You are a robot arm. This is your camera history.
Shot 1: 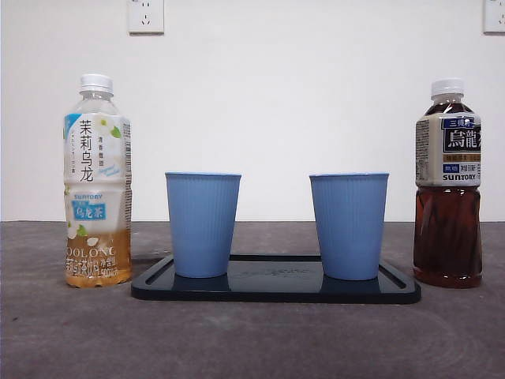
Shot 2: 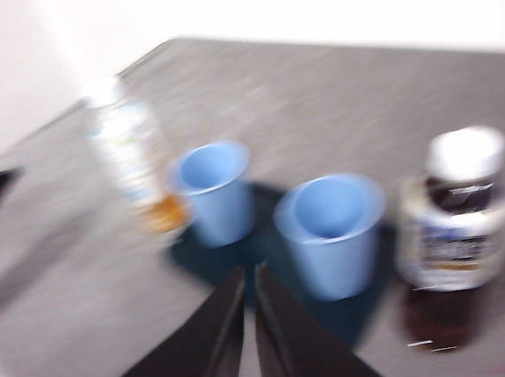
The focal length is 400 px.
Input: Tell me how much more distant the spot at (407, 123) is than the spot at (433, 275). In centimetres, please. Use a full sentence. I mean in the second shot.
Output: The depth of the spot at (407, 123) exceeds that of the spot at (433, 275) by 29.7 cm.
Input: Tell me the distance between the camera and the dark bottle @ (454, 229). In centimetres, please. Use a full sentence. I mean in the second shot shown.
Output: Measured from the camera, the dark bottle @ (454, 229) is 25.0 cm away.
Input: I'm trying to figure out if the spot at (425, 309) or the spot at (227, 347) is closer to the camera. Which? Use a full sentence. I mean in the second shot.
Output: The spot at (425, 309) and the spot at (227, 347) differ in depth, and the closer of them is the spot at (227, 347).
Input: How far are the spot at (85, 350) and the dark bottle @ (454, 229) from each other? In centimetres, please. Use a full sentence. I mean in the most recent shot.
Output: The distance of the spot at (85, 350) from the dark bottle @ (454, 229) is about 39.1 cm.
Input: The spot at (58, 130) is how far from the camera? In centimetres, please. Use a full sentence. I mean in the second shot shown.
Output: The estimated depth of the spot at (58, 130) from the camera is 82.3 cm.
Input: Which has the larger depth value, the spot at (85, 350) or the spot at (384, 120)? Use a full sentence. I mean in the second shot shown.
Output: Depth comparison of the spot at (85, 350) and the spot at (384, 120): the farther is the spot at (384, 120).
